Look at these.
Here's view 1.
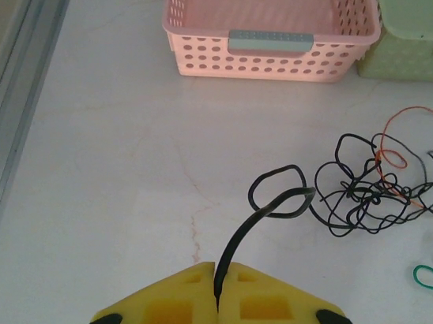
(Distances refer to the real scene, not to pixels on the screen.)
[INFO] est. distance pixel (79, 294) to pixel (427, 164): 37.7 centimeters
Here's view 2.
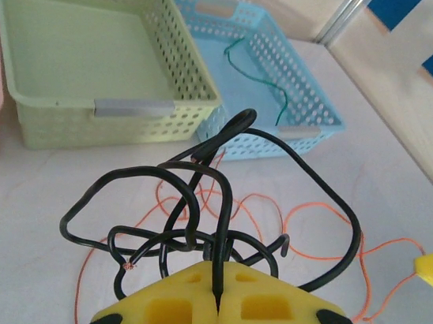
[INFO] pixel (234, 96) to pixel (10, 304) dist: 40.2 centimeters
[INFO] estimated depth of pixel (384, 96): 74.6 centimeters
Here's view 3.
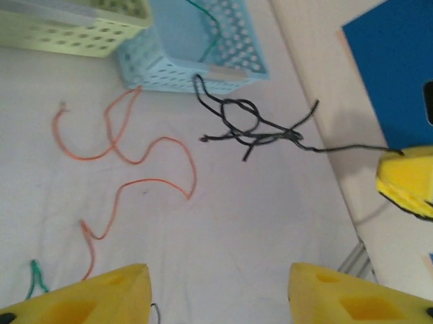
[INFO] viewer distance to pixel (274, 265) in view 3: 46.4 centimeters
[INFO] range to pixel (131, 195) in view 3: 32.5 centimeters
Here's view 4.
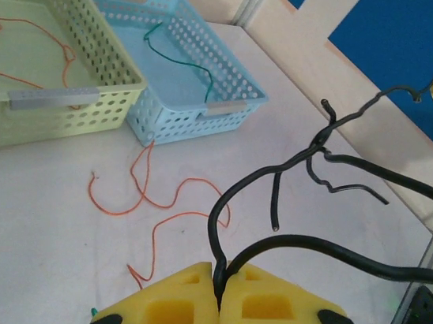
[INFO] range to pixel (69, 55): 44.3 centimeters
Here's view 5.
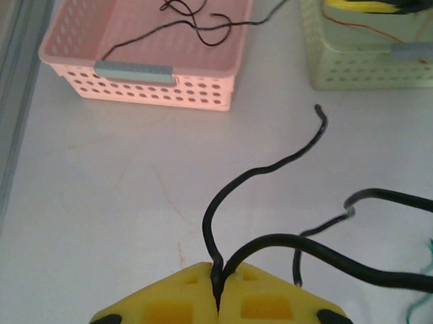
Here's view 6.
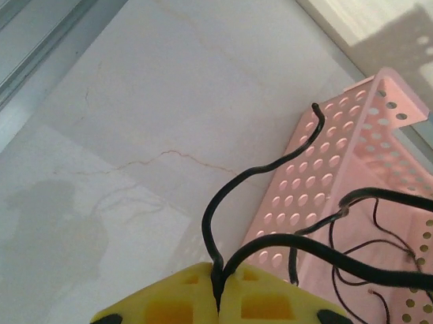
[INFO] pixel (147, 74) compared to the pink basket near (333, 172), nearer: the pink basket near (333, 172)
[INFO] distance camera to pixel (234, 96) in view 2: 51.6 centimeters
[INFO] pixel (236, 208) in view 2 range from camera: 38.7 centimeters
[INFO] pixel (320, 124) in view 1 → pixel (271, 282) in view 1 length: 30.1 centimeters
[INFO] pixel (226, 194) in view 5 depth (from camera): 33.1 centimeters
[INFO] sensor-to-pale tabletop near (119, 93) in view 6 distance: 21.2 centimeters
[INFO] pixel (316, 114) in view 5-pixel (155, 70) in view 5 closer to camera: pixel (155, 70) in view 5
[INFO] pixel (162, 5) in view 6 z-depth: 23.4 centimeters
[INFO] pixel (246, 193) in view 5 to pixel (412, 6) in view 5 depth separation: 8.9 centimeters
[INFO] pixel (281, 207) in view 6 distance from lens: 22.2 centimeters
